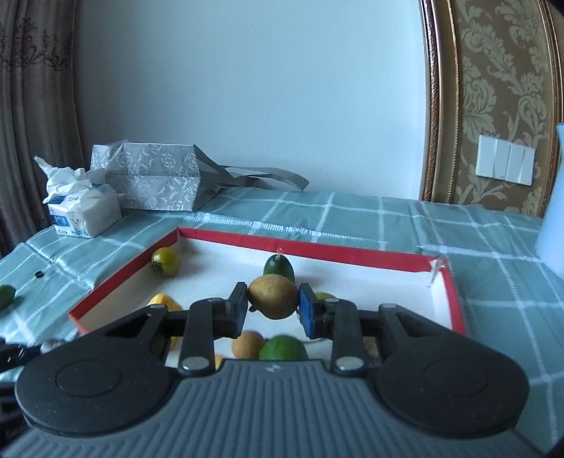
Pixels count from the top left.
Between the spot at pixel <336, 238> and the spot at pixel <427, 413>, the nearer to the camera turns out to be the spot at pixel <427, 413>.
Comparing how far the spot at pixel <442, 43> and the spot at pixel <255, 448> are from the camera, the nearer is the spot at pixel <255, 448>.
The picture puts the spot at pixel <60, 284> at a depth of 0.264m.
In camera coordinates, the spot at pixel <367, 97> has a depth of 0.545m.
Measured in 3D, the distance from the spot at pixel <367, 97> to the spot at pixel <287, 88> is 0.198m.
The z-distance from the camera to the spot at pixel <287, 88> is 0.598m.
